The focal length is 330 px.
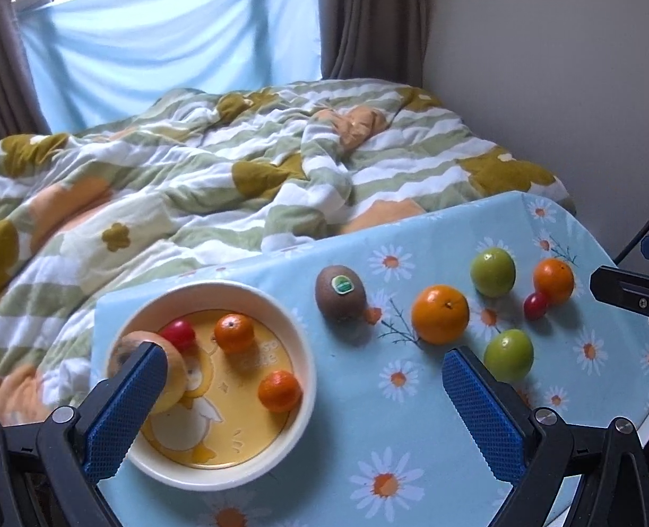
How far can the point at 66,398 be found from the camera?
40.4 centimetres

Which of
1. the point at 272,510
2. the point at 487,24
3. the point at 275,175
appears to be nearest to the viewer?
the point at 272,510

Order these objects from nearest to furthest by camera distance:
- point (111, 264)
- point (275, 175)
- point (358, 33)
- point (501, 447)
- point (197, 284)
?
point (501, 447)
point (197, 284)
point (111, 264)
point (275, 175)
point (358, 33)

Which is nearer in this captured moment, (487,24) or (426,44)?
(487,24)

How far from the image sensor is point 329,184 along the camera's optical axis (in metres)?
0.647

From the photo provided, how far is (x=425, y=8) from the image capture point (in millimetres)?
1017

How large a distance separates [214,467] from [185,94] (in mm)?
1243

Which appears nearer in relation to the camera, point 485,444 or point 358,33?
point 485,444

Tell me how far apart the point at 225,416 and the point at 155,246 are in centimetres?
49.4

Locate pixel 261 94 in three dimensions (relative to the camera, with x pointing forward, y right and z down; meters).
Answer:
(1.089, -0.231, -0.634)

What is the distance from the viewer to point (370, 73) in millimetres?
1323

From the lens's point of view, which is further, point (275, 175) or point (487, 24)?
point (487, 24)

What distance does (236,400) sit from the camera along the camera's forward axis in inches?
10.59

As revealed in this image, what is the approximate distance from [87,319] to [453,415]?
0.627 m

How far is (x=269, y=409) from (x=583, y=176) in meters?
0.989

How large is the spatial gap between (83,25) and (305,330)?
1.488 metres

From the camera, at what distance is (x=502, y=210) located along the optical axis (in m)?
0.444

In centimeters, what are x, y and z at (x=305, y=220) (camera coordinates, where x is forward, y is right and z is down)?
(57.9, -3.3, -7.6)

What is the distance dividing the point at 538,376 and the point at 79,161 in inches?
39.59

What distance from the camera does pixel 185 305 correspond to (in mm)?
315

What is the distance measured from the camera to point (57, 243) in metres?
0.555

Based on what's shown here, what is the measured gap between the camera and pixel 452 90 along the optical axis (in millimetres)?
1133

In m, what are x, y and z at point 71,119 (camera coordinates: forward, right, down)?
(1.055, -1.152, -0.655)
